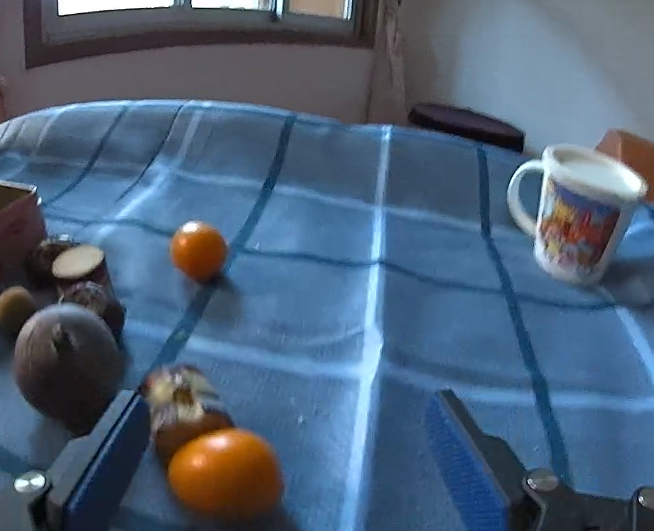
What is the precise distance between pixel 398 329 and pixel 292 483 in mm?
112

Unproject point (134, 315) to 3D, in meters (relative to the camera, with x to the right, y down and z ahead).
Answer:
(-0.110, 0.028, 0.222)

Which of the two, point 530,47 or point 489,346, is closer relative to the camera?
point 489,346

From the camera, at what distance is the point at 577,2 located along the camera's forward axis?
1644 millimetres

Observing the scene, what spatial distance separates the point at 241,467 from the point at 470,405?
126 millimetres

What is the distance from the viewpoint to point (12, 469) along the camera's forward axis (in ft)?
0.41

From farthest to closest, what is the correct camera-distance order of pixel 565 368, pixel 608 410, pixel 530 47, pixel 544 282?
pixel 530 47, pixel 544 282, pixel 565 368, pixel 608 410

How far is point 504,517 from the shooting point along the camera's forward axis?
64 millimetres

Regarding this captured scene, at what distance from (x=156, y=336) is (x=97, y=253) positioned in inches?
2.56

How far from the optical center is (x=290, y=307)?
9.80 inches

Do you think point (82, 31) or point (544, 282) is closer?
point (544, 282)

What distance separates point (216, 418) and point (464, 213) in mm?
315

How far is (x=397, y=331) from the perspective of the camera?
235 mm

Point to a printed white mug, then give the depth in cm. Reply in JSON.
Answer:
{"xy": [575, 213], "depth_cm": 28.8}

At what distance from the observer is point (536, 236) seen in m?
0.35

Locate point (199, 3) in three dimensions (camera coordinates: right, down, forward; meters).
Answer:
(-0.477, -1.056, 1.380)

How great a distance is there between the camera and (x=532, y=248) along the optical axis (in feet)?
1.20

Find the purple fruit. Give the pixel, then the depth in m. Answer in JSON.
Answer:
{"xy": [67, 357], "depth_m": 0.137}

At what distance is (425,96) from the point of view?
97.25 inches
